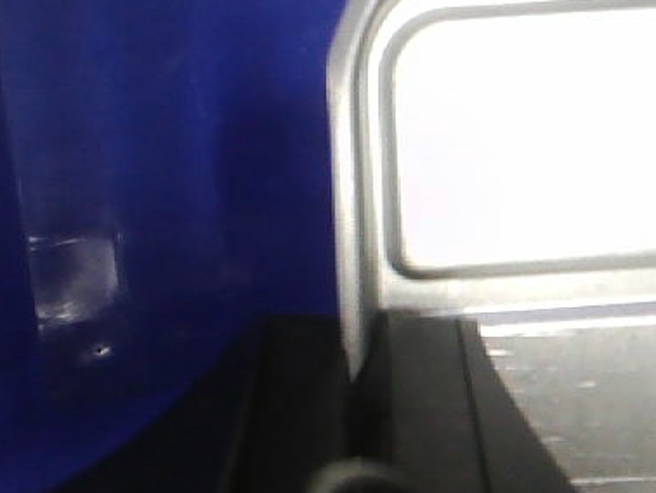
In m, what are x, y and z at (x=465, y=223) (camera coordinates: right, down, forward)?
(0.020, -0.003, 0.126)

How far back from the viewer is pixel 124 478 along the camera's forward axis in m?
0.077

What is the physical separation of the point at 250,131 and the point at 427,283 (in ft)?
0.596

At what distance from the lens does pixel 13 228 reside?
0.946ft

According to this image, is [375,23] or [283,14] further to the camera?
[283,14]

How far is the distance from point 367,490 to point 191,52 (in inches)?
9.29

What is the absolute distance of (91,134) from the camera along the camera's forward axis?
0.297 meters

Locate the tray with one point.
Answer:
[642,162]

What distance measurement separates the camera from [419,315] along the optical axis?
0.122 meters

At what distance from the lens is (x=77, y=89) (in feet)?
0.975

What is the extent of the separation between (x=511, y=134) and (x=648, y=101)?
0.021m

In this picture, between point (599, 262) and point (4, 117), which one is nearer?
point (599, 262)

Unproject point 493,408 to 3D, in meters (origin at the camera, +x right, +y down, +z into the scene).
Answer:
(0.018, 0.018, 0.095)

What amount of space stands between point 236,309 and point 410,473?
0.217 metres

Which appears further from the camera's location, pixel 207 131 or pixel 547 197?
pixel 207 131

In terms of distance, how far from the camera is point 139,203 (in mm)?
297

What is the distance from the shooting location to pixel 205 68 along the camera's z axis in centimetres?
29.7

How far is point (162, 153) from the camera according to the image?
0.297m
